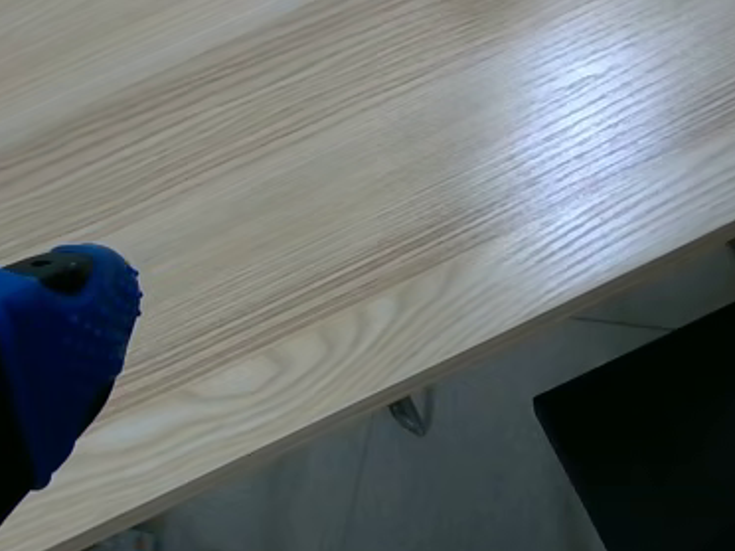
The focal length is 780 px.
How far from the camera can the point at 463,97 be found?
341 mm

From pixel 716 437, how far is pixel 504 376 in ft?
1.810

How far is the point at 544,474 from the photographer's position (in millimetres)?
963

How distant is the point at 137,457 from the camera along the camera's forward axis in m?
0.299

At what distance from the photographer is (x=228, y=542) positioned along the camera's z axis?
1.021 m

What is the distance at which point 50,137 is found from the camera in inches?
15.17

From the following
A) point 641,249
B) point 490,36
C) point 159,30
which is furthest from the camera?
point 159,30

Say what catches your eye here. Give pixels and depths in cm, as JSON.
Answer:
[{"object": "black chair seat", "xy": [674, 471], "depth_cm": 47.7}]

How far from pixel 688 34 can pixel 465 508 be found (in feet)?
2.461

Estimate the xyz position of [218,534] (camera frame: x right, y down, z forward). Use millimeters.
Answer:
(-195, 339, 1029)

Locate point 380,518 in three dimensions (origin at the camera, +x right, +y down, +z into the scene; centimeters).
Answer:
(1.7, 30.6, 98.8)

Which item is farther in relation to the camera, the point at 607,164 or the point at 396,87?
the point at 396,87

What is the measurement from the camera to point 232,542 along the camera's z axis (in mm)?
1020

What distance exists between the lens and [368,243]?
0.319 m

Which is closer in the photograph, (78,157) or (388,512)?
(78,157)

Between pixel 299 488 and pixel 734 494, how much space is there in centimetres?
66.2

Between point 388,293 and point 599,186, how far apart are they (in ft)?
0.310

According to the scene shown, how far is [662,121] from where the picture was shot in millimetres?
314
